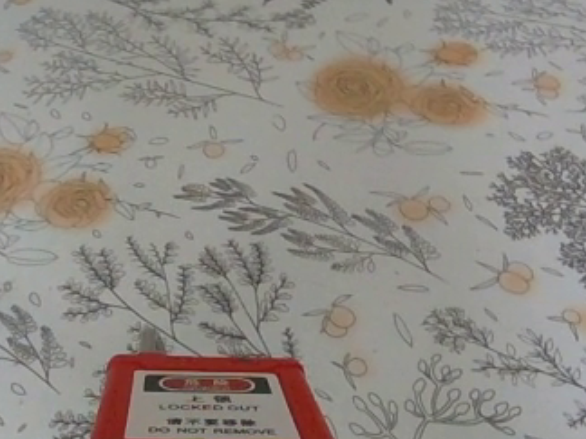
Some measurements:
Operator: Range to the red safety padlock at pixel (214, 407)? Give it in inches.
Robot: It's 4.6 inches away.
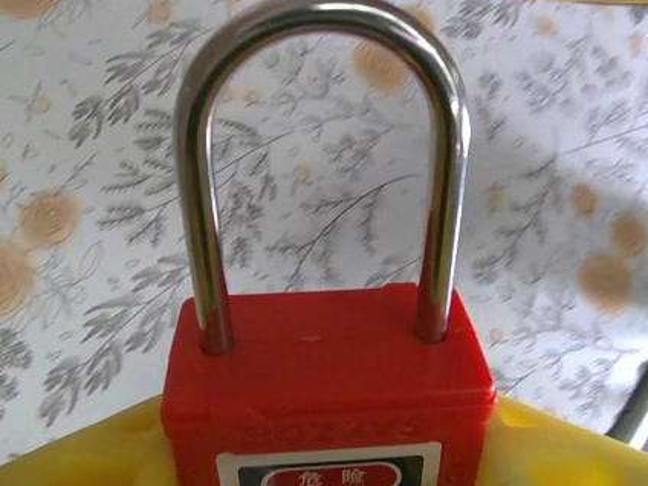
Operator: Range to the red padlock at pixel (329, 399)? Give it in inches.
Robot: It's 2.6 inches away.
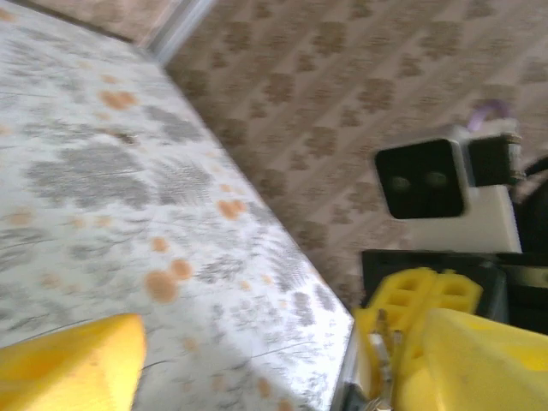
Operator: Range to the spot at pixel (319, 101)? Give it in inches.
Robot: It's 26.0 inches away.
